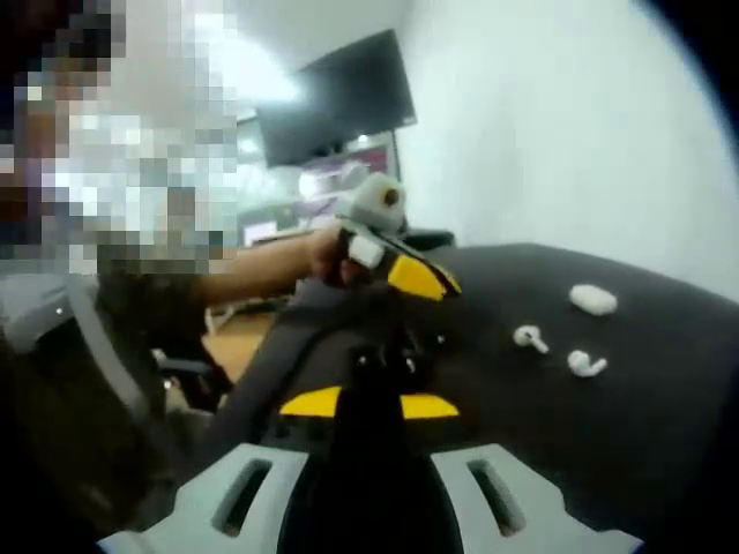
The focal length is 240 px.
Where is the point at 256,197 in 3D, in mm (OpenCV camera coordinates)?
(-1223, -879, 2350)

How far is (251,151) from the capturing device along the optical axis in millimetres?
2223

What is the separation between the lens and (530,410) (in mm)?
98

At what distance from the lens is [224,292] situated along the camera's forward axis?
0.31 meters

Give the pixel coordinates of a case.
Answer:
(592, 299)

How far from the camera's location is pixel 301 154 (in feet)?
2.65

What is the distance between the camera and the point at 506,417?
0.328 feet

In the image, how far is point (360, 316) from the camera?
0.27 m

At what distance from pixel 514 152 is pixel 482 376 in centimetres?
83.6

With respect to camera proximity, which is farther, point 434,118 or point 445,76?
point 434,118

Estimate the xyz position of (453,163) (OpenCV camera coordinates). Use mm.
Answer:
(442, -614, 1140)

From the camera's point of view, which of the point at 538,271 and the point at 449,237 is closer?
the point at 538,271

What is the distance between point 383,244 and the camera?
9.10 inches

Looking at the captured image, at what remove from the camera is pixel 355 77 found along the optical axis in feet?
1.89

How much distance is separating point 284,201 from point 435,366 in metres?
2.56

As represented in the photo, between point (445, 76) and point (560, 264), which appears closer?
point (560, 264)

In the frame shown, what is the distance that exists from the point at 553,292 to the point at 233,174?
2.94m

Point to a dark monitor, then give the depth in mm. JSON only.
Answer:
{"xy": [335, 95], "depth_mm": 636}

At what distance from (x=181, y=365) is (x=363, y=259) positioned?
1.715ft
